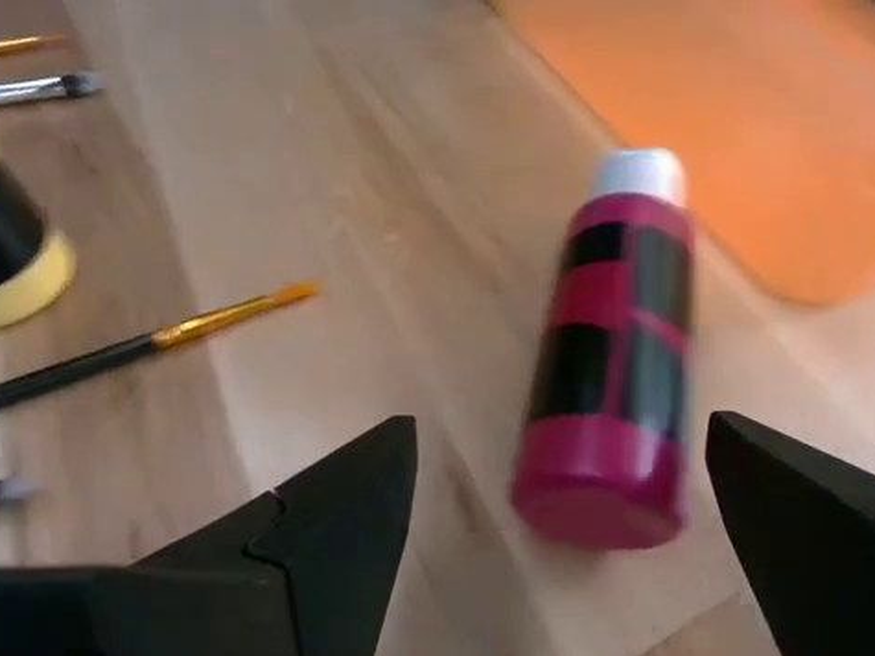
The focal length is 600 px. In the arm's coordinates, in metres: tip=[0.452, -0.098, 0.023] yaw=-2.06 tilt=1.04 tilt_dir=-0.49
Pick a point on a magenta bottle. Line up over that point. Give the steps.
Magenta bottle: pixel (614, 371)
Spot straight below the gripper: (574, 432)
Gap right in the image ≈ 0.008 m
Gap up in the image ≈ 0.009 m
Image right, in the arm's axes = (cos(yaw), sin(yaw)) = (cos(-2.06), sin(-2.06)) = (-0.470, -0.883)
Image up, in the arm's axes = (-sin(yaw), cos(yaw)) = (0.883, -0.470)
Move = gap right × image right + gap up × image up = 0.008 × (-0.470, -0.883) + 0.009 × (0.883, -0.470) = (0.004, -0.011) m
New position = tip + move = (0.452, -0.098) + (0.004, -0.011) = (0.456, -0.109) m
Distance to move = √(0.004² + (-0.011)²) = 0.012 m
Lined up already (within 0.02 m)? 0.012 < 0.02, so yes
